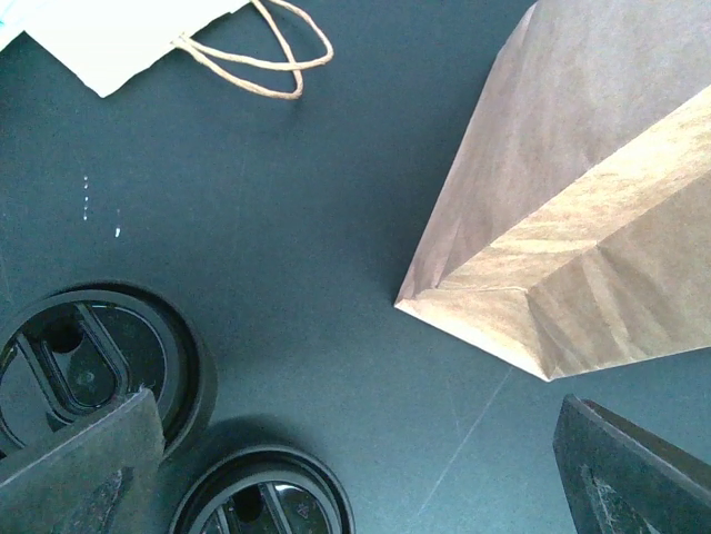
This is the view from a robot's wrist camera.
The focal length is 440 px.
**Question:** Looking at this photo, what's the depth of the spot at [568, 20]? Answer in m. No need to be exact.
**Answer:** In camera coordinates, the spot at [568, 20] has a depth of 0.18 meters.

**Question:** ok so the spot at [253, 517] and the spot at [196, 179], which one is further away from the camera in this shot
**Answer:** Between the spot at [253, 517] and the spot at [196, 179], the object deeper in the scene is the spot at [196, 179].

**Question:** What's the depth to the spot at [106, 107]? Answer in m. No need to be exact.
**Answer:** The camera depth at the spot at [106, 107] is 0.29 meters.

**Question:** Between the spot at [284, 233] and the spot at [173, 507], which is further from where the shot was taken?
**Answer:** Ranking the spot at [173, 507] and the spot at [284, 233] by depth, the farther comes out as the spot at [284, 233].

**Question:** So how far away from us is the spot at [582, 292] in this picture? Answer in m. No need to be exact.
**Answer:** In this image, the depth of the spot at [582, 292] is roughly 0.22 meters.

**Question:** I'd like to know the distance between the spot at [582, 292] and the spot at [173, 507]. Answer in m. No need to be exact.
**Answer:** The 3D distance between the spot at [582, 292] and the spot at [173, 507] comes to 0.24 meters.

